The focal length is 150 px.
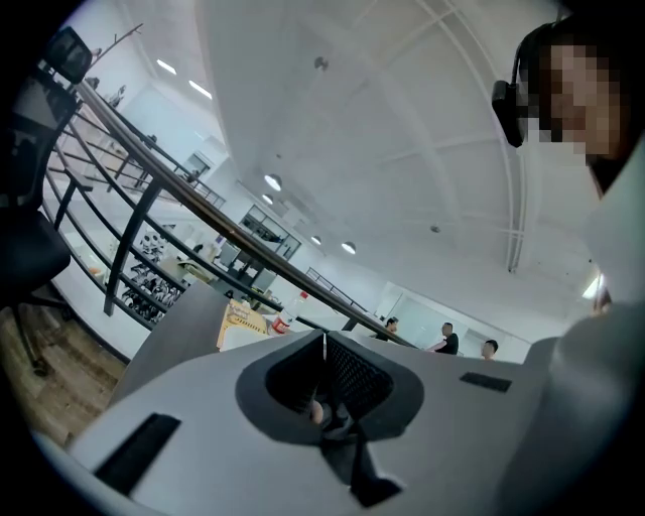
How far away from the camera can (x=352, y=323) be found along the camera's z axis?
106.0 cm

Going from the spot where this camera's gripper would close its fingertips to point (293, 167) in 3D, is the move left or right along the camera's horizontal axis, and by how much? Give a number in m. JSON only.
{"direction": "left", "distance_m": 0.976}

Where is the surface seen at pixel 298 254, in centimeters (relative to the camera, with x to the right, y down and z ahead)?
(-121.0, -8.1, 717.1)

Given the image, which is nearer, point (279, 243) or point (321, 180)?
point (321, 180)

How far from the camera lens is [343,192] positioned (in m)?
4.31

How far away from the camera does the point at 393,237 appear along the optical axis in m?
4.64

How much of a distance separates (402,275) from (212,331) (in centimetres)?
482.1

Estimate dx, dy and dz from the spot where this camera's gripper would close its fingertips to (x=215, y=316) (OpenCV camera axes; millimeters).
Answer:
(-360, 143, 303)

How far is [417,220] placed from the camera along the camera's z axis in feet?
11.34

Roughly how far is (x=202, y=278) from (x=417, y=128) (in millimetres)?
8265

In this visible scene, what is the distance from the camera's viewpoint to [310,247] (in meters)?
7.08

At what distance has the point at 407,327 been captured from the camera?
15.360ft

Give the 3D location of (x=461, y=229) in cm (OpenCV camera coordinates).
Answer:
(305.8, -60.3, 272.2)

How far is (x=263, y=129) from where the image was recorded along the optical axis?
3.16 m

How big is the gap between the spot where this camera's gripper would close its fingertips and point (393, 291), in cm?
564.3

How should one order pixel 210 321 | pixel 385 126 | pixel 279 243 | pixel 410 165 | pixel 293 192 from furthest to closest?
pixel 279 243 > pixel 293 192 > pixel 410 165 > pixel 385 126 > pixel 210 321

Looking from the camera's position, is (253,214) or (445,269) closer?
(445,269)

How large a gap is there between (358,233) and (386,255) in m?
1.33

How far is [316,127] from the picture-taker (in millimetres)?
2776

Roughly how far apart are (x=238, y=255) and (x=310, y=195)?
4986 mm

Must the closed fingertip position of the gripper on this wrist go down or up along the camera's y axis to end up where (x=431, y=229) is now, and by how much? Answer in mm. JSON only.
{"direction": "up", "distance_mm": 544}

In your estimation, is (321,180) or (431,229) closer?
(431,229)

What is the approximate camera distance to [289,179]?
5.11 m

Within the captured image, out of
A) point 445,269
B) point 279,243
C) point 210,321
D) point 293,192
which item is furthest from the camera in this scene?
point 279,243

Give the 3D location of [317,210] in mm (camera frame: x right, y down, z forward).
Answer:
(-256, -1854, 5983)

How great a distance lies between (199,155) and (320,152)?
4.00m

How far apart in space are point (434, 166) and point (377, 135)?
3.902 feet
